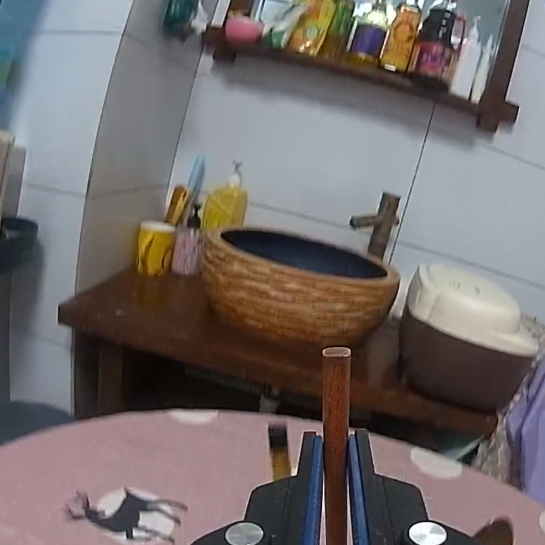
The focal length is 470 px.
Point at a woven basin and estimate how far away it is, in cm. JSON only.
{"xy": [285, 286], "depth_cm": 73.2}
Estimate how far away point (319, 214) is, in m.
1.121
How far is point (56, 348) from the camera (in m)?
0.814
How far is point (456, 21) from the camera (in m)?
0.872
